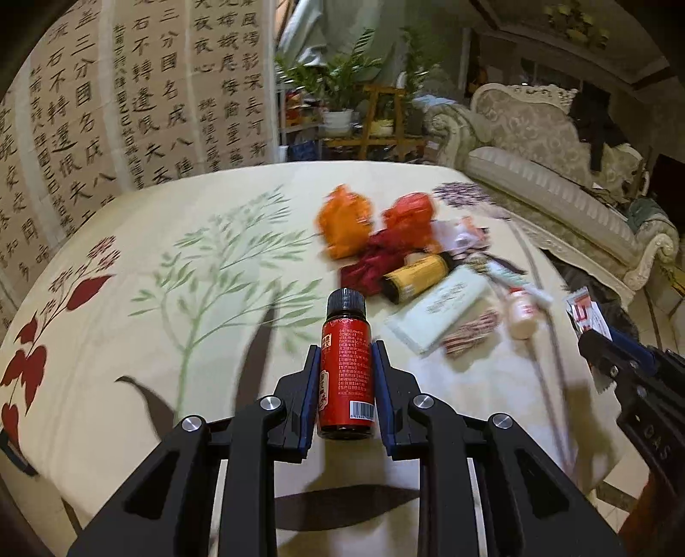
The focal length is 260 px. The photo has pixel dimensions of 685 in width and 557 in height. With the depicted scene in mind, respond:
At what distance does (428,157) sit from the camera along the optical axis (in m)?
2.341

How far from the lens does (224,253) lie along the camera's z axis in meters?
0.239

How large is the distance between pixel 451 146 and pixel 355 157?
670 mm

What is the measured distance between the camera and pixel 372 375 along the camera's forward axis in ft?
0.349

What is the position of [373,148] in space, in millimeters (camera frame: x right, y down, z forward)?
(142, -727, 1226)

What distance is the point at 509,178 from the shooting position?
1203 millimetres

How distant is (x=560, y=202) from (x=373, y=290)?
1.530m

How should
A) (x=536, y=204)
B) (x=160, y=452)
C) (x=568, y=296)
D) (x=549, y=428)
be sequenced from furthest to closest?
(x=536, y=204) > (x=568, y=296) > (x=549, y=428) > (x=160, y=452)

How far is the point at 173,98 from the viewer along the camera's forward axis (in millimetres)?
552

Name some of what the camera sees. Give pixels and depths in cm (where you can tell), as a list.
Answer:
- small white bottle (522,313): 16.1 cm
- small red bottle (346,373): 10.2 cm
- wrappers (585,311)
- flowered tablecloth (171,300): 19.1 cm

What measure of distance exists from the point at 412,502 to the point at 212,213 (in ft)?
1.171

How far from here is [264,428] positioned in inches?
2.61

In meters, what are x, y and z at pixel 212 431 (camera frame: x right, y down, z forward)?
(-0.044, 0.047, 0.068)

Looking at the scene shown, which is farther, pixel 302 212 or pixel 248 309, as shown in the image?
pixel 302 212

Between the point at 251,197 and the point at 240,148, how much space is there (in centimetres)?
74.2

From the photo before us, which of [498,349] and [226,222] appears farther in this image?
[226,222]

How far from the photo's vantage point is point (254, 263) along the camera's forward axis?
0.228 metres

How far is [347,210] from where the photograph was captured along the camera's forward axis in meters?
0.216
